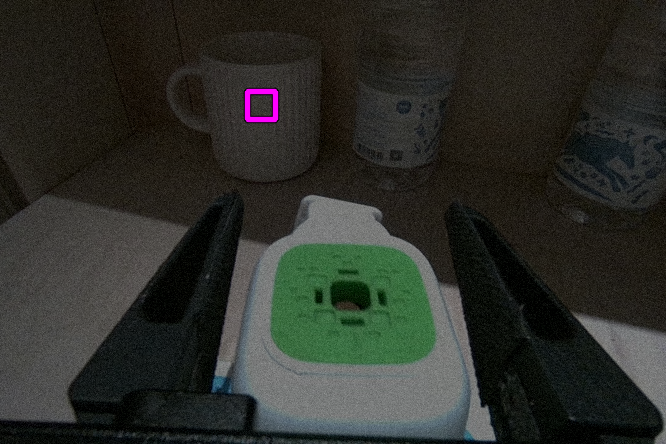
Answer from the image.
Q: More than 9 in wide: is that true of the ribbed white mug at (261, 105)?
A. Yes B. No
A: B.
